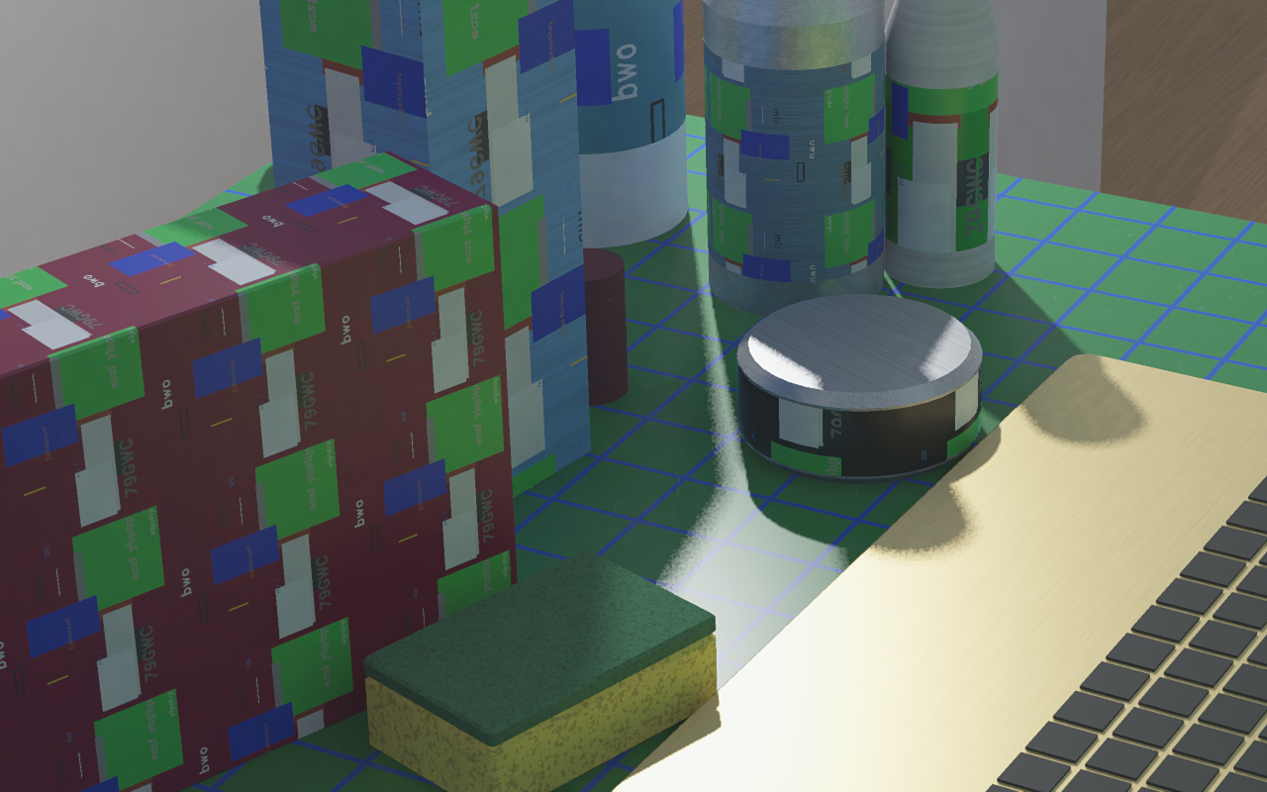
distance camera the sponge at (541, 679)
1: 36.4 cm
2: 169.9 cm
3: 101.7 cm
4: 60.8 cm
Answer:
3
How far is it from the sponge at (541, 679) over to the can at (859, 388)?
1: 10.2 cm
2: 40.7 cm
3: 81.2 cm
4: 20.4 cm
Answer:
4
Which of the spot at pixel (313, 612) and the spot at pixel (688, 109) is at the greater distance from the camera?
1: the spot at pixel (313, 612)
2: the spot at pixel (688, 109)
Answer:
2
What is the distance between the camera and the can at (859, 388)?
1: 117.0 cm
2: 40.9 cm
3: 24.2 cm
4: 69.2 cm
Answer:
1
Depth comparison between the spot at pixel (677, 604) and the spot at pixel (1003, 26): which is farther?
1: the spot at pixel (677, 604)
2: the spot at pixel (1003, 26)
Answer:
2
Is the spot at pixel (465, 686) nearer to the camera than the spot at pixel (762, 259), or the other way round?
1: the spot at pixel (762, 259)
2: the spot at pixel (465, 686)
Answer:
2
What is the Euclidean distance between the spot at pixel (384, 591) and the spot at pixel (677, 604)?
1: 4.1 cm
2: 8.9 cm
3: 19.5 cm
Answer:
2
